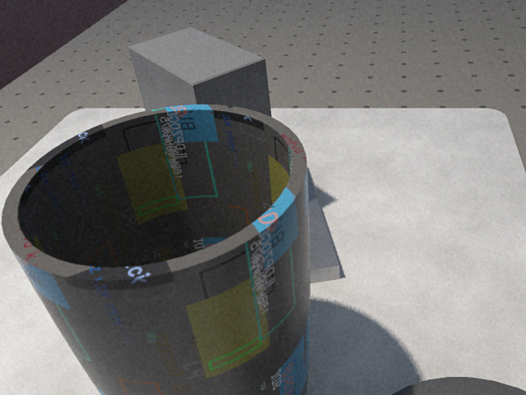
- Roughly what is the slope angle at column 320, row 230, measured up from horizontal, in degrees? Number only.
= 0
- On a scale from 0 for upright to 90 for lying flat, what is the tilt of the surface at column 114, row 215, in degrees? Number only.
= 3
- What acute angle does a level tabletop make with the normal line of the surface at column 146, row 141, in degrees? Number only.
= 1
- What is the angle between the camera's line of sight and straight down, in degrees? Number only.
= 54
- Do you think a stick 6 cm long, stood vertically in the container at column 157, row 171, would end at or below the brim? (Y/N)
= Y.
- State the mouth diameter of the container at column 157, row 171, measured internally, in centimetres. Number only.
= 9
